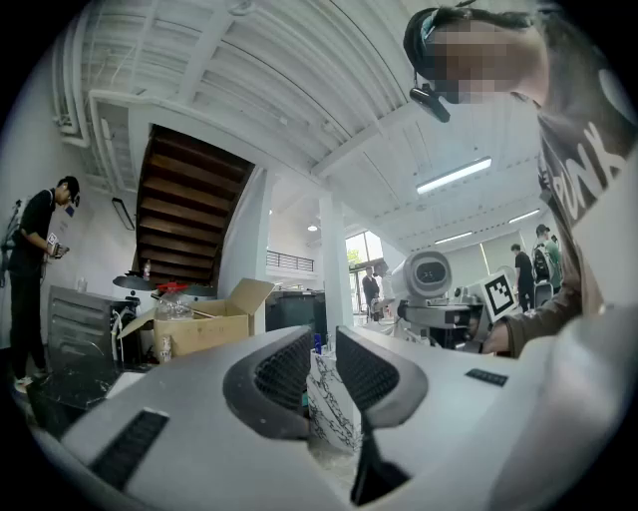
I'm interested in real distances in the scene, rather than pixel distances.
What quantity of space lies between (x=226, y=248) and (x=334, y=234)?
73.93 inches

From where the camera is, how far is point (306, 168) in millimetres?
1706

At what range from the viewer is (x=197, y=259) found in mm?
2014

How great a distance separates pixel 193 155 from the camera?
118.9cm

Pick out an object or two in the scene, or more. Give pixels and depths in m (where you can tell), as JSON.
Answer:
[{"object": "open cardboard box", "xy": [204, 324], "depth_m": 0.674}, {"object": "marbled sink counter", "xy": [328, 409]}, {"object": "staircase", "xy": [183, 216], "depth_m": 1.515}]

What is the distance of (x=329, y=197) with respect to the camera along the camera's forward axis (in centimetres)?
197.7

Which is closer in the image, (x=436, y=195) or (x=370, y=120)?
(x=370, y=120)

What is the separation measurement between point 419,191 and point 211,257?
3.30 m

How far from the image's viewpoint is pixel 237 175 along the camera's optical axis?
63.23 inches

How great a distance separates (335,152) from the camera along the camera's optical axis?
1.60 metres

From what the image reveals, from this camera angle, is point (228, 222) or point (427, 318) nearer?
point (427, 318)

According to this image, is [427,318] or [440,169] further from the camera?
[440,169]

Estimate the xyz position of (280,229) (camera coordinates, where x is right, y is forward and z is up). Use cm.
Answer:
(-159.3, 592.4, 105.0)

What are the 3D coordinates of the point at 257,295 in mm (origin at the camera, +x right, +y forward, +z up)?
(-442, 1004, -291)

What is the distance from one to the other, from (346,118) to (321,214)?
120.0 centimetres

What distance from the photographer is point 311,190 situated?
6.325 feet

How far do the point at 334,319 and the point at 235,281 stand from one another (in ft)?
4.02

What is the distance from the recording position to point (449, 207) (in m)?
2.68
